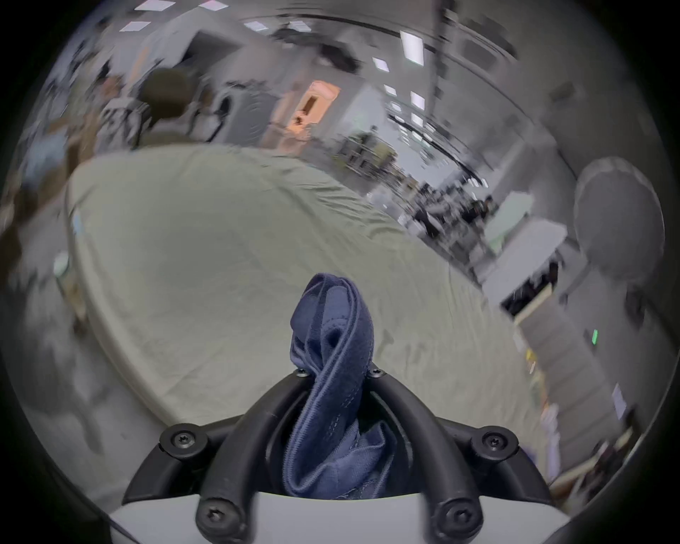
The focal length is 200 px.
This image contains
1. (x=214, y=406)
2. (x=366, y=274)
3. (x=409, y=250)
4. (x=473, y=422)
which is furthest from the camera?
(x=409, y=250)

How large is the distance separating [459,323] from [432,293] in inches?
4.56

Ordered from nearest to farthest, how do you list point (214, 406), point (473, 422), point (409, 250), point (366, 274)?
point (214, 406) < point (473, 422) < point (366, 274) < point (409, 250)

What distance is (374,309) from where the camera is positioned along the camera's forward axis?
0.389 meters

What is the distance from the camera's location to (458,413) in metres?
0.267

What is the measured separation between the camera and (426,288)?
1.734ft

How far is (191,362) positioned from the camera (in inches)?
7.41

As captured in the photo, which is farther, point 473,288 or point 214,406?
point 473,288

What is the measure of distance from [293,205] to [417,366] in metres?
0.537

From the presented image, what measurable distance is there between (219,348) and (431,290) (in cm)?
52.0

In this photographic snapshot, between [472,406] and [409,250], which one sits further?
[409,250]

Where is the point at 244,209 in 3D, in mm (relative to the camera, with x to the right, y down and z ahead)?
(-252, -168, 475)

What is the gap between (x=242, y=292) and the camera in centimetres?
29.7

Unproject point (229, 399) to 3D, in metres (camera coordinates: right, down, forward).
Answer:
(-0.129, 0.147, 0.181)

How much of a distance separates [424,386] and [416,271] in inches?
14.12

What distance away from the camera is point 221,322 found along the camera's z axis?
24.6cm

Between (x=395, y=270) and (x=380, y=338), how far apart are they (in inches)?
9.48

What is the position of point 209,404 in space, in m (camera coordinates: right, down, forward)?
(-0.150, 0.151, 0.166)

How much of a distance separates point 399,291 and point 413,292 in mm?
48

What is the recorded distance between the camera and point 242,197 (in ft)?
1.706

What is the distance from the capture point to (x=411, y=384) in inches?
11.40

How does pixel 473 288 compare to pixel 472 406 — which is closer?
pixel 472 406

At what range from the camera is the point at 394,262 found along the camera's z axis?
557 millimetres
